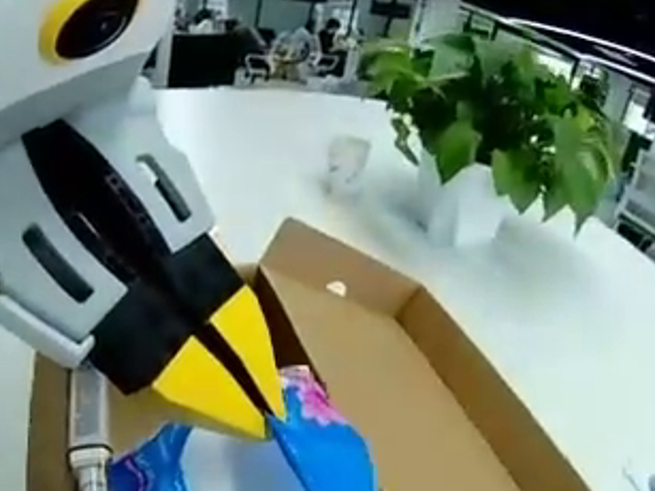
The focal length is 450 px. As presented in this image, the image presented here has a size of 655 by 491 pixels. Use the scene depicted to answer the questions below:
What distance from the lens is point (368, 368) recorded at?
280mm

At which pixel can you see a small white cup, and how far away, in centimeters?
(344,165), 71.6 centimeters

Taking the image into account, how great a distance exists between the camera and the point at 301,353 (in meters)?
0.250

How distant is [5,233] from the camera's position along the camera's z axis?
0.317ft

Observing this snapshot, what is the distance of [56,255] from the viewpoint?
106mm

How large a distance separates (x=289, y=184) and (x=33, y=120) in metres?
0.632

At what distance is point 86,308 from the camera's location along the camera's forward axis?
107mm

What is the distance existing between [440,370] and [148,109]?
0.985 ft

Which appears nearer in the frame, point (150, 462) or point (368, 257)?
point (150, 462)

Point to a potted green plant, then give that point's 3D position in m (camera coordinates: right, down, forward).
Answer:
[496,114], at (0.201, -0.168, 0.512)

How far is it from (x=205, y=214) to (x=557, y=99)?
1.692ft

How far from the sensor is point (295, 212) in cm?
63.4

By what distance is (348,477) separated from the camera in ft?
0.430

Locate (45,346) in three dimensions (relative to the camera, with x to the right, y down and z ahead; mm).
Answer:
(-75, 23, 101)

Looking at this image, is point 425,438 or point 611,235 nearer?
point 425,438

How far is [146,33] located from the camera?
0.104 metres

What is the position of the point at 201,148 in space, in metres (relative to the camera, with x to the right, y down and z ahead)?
(-0.245, -0.198, 0.855)

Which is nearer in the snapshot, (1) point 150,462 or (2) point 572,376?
(1) point 150,462

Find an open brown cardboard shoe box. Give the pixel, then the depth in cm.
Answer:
(496, 447), 28.8 cm

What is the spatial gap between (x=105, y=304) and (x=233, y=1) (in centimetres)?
666.7
